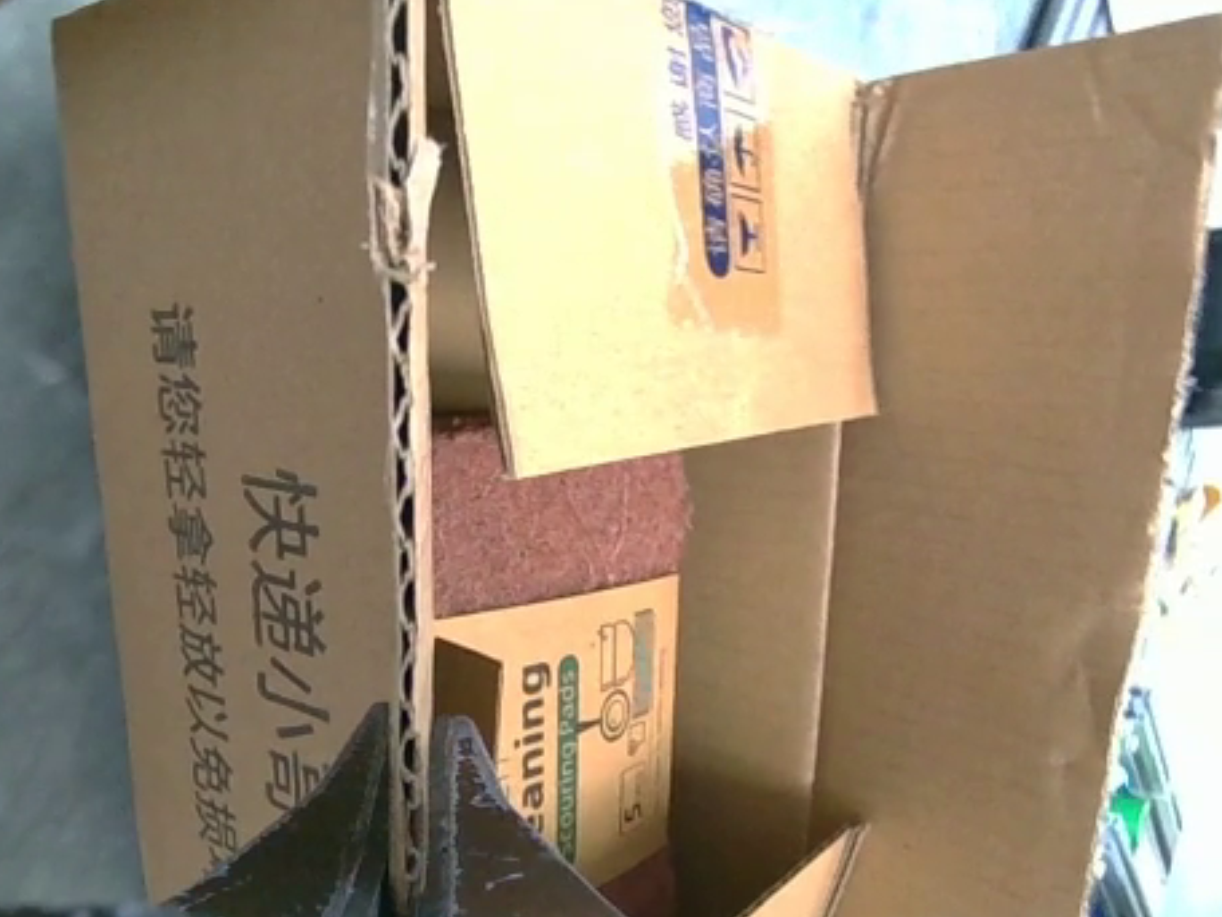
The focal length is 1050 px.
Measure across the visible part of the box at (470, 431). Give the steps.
Real span ≈ 20.5 cm
Edge pixels: (91, 390), (1159, 508)
Span in pixels = √((1159 - 91)² + (508 - 390)²) = 1074 px
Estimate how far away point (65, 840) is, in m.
0.23
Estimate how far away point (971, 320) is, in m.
0.22
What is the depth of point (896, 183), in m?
0.22
